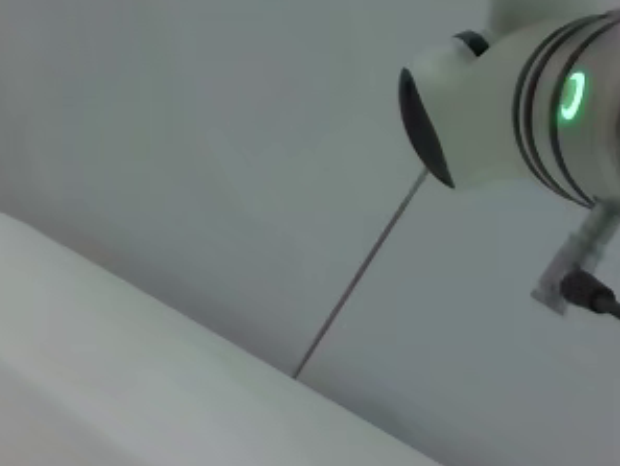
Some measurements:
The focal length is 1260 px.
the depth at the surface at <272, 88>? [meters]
Roughly 0.728 meters.

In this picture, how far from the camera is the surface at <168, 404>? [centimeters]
Roughly 64.3 centimeters.

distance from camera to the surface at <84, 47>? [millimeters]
Roughly 726 millimeters.

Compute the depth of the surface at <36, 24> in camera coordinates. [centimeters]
Roughly 72.4 centimeters.

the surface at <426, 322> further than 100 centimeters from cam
No.

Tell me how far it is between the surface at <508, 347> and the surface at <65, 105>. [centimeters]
Roughly 30.0 centimeters.

